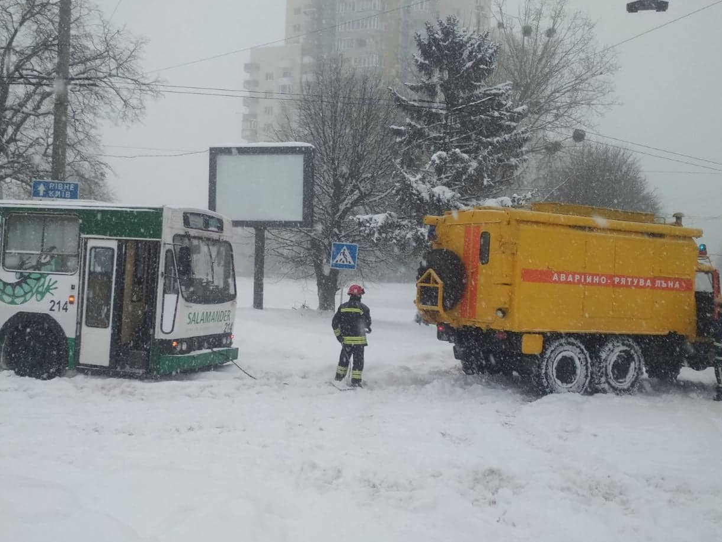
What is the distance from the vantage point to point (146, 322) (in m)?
10.3

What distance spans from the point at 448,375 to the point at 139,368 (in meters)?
5.70

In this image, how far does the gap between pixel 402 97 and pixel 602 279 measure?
51.7 feet

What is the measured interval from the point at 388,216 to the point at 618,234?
12.7 metres

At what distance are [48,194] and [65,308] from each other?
4828 mm

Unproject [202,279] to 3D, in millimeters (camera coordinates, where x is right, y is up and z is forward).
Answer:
(-2747, -138, 11137)

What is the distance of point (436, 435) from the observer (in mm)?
7828

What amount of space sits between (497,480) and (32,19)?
77.5ft

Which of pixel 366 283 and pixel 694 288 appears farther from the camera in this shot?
pixel 366 283

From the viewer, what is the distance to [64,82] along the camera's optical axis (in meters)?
14.9

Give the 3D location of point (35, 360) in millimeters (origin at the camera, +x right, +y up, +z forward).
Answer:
(-5375, -1473, 10503)

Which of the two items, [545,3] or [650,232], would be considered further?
[545,3]

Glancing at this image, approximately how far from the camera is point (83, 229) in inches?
413

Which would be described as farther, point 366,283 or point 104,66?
point 366,283

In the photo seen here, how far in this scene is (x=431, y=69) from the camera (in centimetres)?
2622

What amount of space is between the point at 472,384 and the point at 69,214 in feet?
24.6

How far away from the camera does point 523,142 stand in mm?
25890

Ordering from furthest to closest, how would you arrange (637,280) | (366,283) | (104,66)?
(366,283), (104,66), (637,280)

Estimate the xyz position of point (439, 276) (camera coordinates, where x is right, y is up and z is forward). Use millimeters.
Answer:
(1352, -86, 11310)

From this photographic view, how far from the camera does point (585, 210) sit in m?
11.7

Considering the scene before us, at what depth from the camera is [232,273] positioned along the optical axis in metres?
12.3

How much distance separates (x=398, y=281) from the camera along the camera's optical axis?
62993 mm

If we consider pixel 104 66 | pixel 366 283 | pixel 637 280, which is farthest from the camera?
pixel 366 283
